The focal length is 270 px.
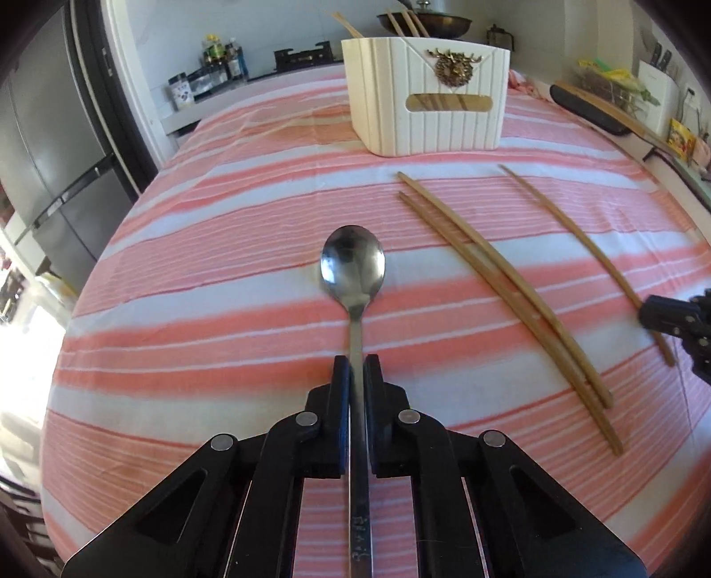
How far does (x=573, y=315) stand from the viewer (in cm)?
12.4

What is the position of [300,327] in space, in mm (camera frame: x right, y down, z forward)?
(-28, 17, 142)

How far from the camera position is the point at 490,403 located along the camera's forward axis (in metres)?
0.106

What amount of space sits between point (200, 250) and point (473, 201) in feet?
0.719

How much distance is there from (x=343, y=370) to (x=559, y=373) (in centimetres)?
11.0

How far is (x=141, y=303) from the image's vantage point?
168mm

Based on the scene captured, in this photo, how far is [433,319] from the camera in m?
0.136

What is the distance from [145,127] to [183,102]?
14.0 centimetres

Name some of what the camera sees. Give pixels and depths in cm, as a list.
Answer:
- spoon [353, 266]: 14.7 cm

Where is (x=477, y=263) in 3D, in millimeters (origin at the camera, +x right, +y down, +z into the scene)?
(75, -18, 154)

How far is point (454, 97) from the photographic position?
0.642ft

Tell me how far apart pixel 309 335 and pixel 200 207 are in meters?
0.192

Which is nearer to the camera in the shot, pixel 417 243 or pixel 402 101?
pixel 417 243

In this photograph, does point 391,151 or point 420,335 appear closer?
point 420,335

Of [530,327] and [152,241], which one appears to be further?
[152,241]

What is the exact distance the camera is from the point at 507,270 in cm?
14.7

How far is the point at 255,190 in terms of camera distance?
0.762ft

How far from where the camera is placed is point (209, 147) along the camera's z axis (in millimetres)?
359
